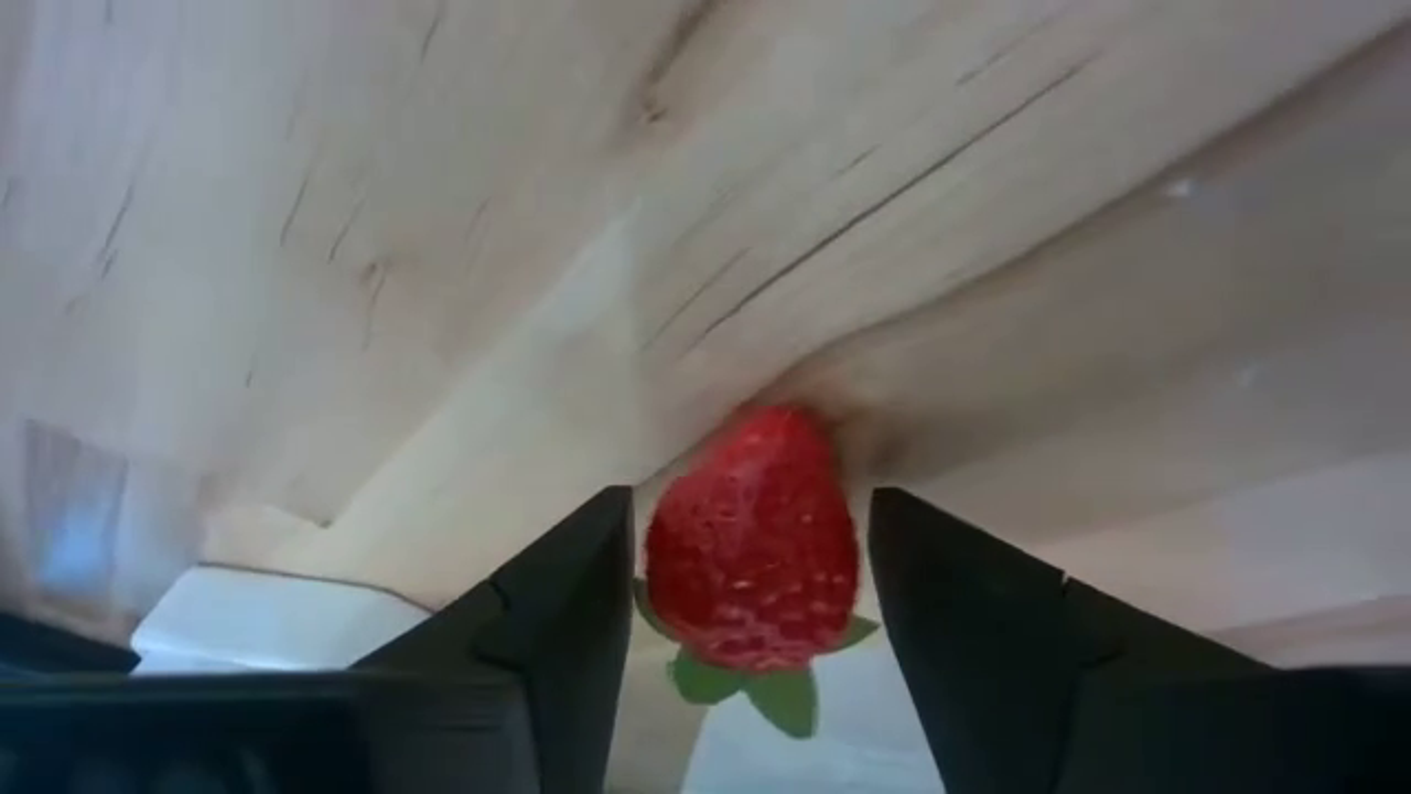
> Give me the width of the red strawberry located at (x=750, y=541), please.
3 centimeters
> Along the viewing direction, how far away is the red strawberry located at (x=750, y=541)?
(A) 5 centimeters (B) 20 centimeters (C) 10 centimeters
C
